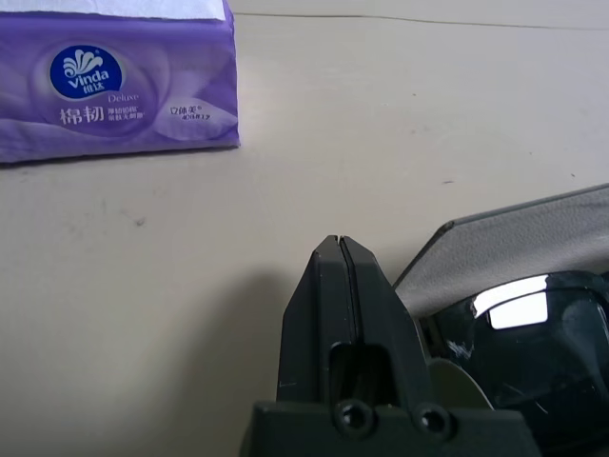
Let me know the depth of the surface at (x=199, y=129). Report lengths in centimetres. No need to be exact. Return JSON.
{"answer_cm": 18}
At what distance from the camera does the surface at (x=228, y=322) appear? Report lengths in centimetres. No need to be exact. Return JSON.
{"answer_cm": 14}
Judging by depth only, is the surface at (x=345, y=314) nearer to the viewer than the surface at (x=500, y=355)? Return JSON.
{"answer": true}
Tell me how far it is between the surface at (x=199, y=129) and the surface at (x=228, y=322). Report lengths in centimetres. No need to be exact. Return JSON.
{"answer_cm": 10}
